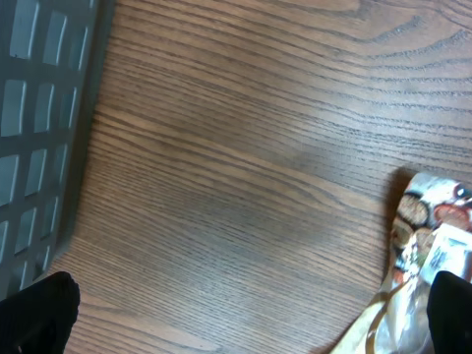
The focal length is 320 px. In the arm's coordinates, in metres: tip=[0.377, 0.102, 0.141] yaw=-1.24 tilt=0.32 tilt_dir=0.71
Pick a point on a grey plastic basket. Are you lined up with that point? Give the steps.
Grey plastic basket: pixel (12, 44)
Spot straight below the gripper: (269, 193)
Gap right in the image: about -0.113 m
Gap up in the image: about 0.084 m
Image right, in the arm's axes = (cos(yaw), sin(yaw)) = (cos(-1.24), sin(-1.24)) = (0.325, -0.946)
Image up, in the arm's axes = (-sin(yaw), cos(yaw)) = (0.946, 0.325)
Move = gap right * image right + gap up * image up = -0.113 * (0.325, -0.946) + 0.084 * (0.946, 0.325) = (0.043, 0.134) m
Goal = tip + move = (0.377, 0.102) + (0.043, 0.134) = (0.420, 0.236) m
Distance to move = sqrt(0.043^2 + 0.134^2) = 0.141 m
Lined up (within 0.02 m)? 0.141 >= 0.02, so no
